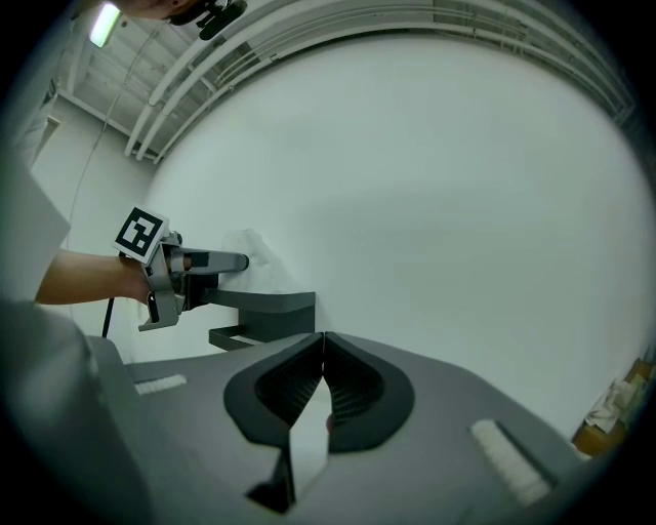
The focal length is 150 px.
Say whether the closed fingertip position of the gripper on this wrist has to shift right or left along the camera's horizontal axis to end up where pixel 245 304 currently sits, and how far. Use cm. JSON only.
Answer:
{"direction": "left", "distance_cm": 9.8}

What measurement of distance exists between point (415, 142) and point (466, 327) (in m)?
0.340

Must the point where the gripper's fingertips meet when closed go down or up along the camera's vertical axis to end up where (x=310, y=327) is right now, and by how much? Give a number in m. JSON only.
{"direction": "down", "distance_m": 0.065}

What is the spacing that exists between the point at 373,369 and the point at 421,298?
19.6 centimetres

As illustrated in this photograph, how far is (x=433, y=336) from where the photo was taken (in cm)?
20.0

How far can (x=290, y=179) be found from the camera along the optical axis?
0.304m

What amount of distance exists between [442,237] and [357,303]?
0.171 metres

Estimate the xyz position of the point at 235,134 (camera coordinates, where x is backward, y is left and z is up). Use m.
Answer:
(-0.420, 0.336, 0.454)

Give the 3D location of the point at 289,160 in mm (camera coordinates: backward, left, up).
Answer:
(-315, 89, 229)

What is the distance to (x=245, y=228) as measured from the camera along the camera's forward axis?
323 millimetres

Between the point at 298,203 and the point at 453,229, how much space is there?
27.6cm

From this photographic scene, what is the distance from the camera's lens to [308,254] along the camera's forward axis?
0.891 feet

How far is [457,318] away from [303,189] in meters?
0.353

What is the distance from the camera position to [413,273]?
0.220m

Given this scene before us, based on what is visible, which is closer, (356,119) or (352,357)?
(352,357)

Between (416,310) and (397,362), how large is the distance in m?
0.183

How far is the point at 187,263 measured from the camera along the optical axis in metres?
0.160

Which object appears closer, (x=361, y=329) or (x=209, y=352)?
(x=361, y=329)

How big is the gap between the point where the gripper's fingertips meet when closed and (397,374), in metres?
0.063

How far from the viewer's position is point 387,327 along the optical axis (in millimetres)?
222

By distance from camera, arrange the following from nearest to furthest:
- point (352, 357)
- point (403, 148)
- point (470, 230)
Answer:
point (352, 357) < point (470, 230) < point (403, 148)

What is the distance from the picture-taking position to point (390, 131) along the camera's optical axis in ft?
0.824

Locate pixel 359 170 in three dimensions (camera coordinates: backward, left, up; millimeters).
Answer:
(-261, -58, 166)

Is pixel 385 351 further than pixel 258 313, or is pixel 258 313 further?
pixel 258 313

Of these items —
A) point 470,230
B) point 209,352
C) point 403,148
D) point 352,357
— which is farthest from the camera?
point 209,352

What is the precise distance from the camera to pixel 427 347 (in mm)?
200

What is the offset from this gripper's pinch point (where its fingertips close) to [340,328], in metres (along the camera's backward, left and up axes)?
(-0.136, -0.028, -0.060)
